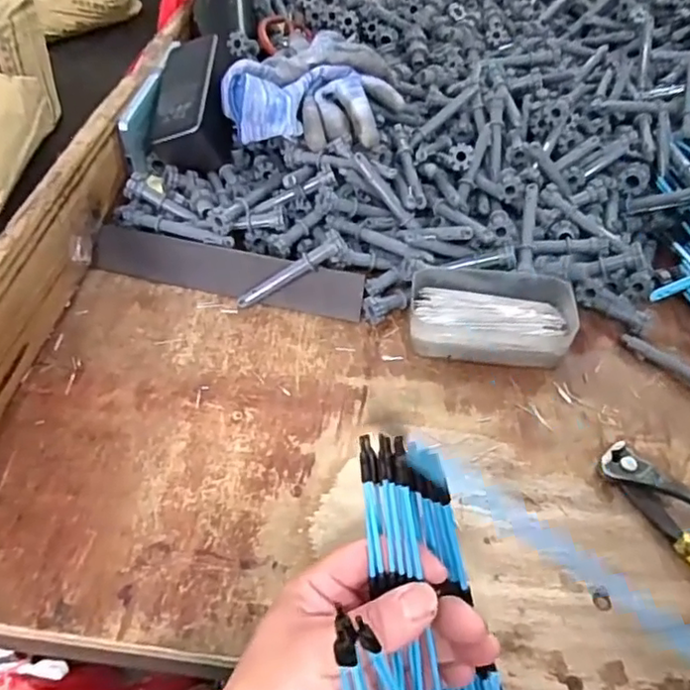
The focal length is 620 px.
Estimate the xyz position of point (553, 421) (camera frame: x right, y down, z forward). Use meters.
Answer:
(0.144, 0.053, 0.431)

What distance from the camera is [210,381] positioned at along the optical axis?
1.459 ft

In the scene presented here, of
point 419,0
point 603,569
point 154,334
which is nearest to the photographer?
point 603,569

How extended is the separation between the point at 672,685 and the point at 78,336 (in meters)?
0.44

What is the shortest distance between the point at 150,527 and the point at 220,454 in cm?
6.2

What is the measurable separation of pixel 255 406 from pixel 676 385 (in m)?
0.30

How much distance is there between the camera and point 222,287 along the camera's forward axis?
509 millimetres

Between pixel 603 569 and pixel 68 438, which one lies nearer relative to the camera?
pixel 603 569

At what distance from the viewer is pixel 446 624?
0.856 ft

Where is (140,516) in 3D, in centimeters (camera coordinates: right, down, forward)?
(-12.3, 10.3, 37.5)

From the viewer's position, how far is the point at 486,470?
40.4 cm

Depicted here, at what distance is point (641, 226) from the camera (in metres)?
0.54

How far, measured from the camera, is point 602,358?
1.547 ft

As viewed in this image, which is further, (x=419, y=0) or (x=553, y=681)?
(x=419, y=0)

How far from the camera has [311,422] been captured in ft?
1.39

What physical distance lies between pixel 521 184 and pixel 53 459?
0.41m

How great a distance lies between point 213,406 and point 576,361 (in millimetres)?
268

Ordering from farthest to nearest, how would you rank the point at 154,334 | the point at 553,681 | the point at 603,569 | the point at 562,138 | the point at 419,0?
the point at 419,0 > the point at 562,138 > the point at 154,334 > the point at 603,569 > the point at 553,681

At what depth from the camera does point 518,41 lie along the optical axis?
691 millimetres

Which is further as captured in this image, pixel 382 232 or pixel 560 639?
pixel 382 232

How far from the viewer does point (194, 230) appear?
0.51m

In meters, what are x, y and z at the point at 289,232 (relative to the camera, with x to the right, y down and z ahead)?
(-0.045, -0.092, 0.509)

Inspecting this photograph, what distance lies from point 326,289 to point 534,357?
167 mm
